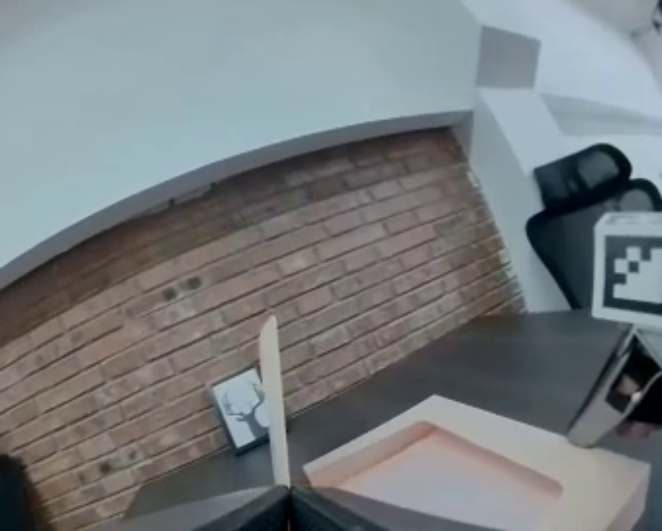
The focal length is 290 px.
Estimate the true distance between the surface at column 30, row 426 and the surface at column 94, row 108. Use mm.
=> 898 mm.
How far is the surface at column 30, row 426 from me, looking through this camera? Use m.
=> 0.476 m.
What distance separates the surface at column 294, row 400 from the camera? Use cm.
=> 72.7 cm.
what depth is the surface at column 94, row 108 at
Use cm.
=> 62.5 cm.
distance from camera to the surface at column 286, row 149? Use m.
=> 0.794 m.
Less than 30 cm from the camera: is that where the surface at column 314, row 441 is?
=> No.
